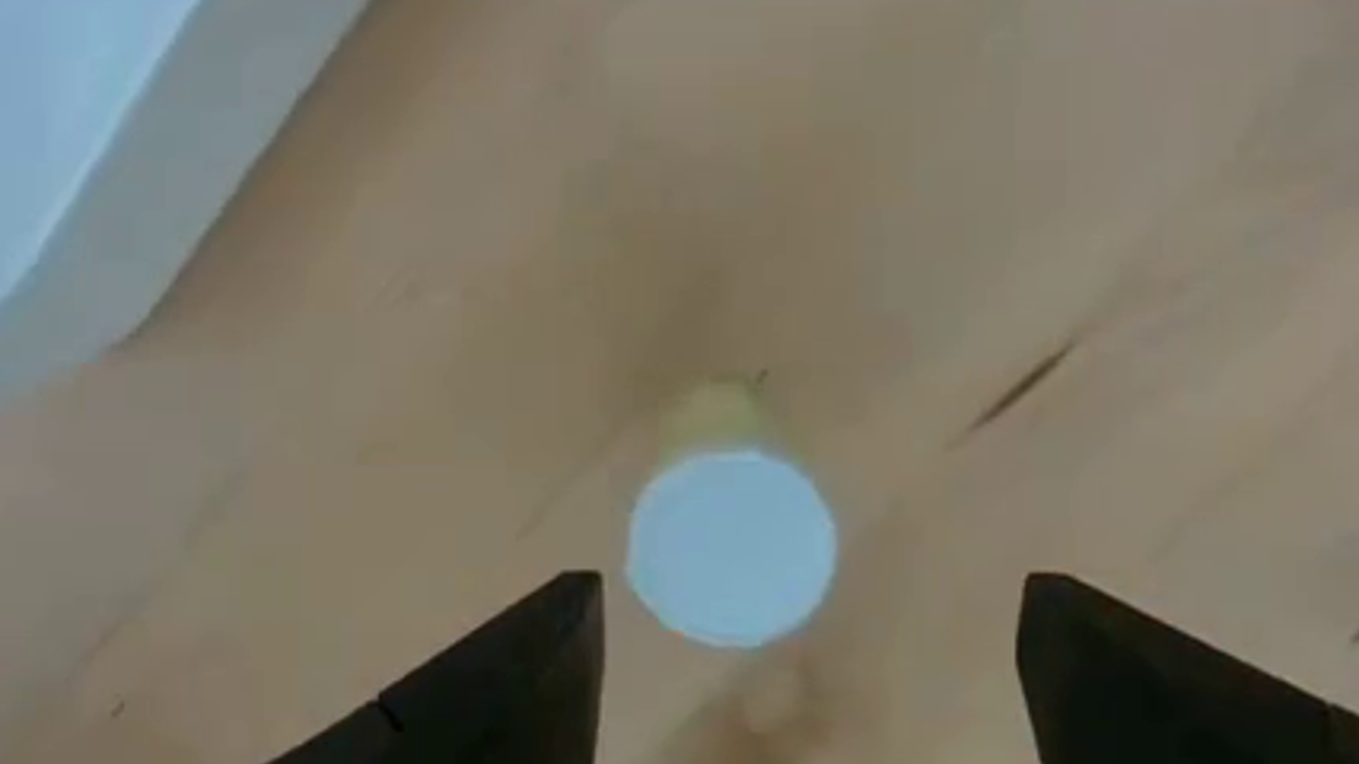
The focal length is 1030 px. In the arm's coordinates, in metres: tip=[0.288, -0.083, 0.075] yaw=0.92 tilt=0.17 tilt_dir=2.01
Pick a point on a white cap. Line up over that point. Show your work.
White cap: pixel (733, 526)
Where the gripper would land: (788, 559)
Error right in the picture ≈ -0.007 m
Error up in the picture ≈ 0.004 m
Picture right, in the arm's axes = (cos(yaw), sin(yaw)) = (cos(0.92), sin(0.92)) = (0.606, 0.796)
Picture up, in the arm's axes = (-sin(yaw), cos(yaw)) = (-0.796, 0.606)
Move = error right × picture right + error up × picture up = -0.007 × (0.606, 0.796) + 0.004 × (-0.796, 0.606) = (-0.007, -0.003) m
Target = tip + move = (0.288, -0.083) + (-0.007, -0.003) = (0.281, -0.086) m
Distance to move = √((-0.007)² + (-0.003)²) = 0.008 m
Already lined up (within 0.02 m)? 0.008 < 0.02, so yes
